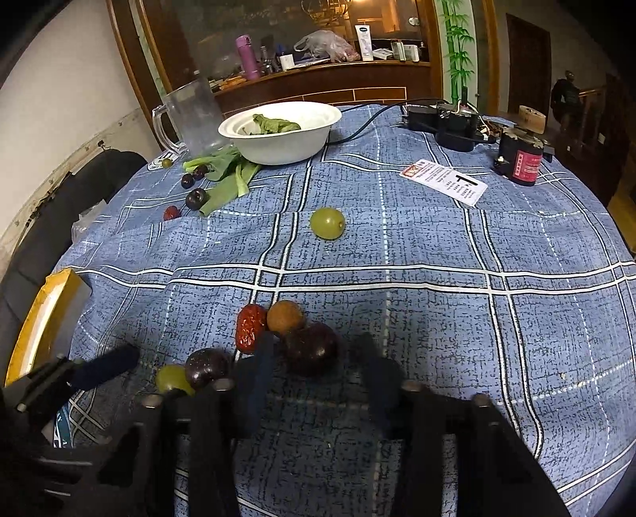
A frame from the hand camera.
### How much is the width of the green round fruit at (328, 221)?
1.0 in

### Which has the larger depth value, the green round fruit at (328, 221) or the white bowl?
The white bowl is further.

